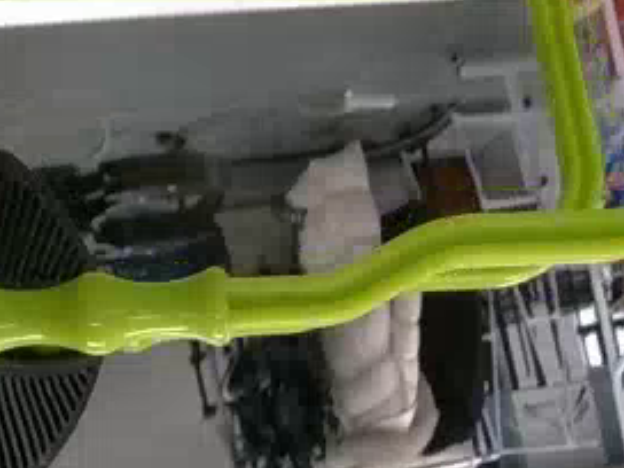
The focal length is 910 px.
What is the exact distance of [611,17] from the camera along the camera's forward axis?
1.80 metres

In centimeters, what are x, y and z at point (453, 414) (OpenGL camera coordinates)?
(59.0, -75.2, -369.2)

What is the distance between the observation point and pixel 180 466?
14.183 ft

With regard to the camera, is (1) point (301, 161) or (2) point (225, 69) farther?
(1) point (301, 161)

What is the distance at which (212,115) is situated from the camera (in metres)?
3.52

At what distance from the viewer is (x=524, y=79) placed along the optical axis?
3.61 meters

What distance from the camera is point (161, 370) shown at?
4.44 metres

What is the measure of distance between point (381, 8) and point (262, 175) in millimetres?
1323

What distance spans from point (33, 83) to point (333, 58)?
100.4 cm

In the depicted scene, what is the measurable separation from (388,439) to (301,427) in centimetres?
40.3

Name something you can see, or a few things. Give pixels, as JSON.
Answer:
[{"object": "handle", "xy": [326, 294]}]

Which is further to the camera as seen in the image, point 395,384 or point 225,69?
point 395,384

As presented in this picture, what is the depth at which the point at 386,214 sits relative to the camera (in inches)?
157.53

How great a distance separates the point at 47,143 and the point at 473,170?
194.1cm

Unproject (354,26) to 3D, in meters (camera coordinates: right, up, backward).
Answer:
(0.142, 0.669, -3.007)

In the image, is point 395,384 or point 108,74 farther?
point 395,384

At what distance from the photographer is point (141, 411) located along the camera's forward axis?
436.3cm

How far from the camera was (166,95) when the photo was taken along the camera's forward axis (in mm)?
3260
